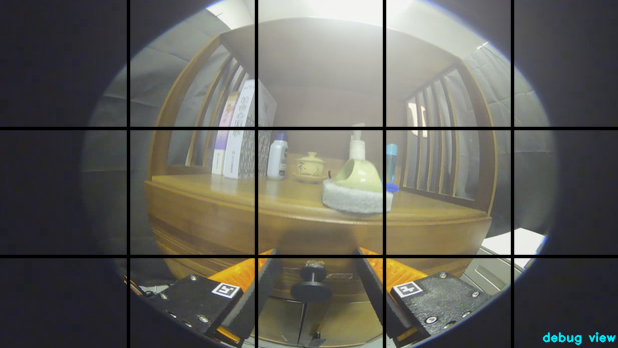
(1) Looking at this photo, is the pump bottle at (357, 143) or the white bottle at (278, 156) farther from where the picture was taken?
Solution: pump bottle
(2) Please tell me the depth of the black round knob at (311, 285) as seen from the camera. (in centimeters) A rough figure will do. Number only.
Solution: 10
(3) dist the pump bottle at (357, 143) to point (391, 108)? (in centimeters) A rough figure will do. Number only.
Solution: 25
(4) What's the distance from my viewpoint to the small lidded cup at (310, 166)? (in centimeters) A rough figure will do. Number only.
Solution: 37
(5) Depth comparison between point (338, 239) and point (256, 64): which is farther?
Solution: point (256, 64)
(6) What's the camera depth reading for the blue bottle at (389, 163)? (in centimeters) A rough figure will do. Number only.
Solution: 40
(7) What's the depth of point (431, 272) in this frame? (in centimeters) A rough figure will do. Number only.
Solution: 13
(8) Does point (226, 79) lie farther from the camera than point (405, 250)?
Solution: Yes
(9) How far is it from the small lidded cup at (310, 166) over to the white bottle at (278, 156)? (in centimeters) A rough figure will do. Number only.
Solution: 8
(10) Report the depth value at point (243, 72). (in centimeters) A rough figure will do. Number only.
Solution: 36
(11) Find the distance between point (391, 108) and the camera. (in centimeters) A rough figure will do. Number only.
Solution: 48
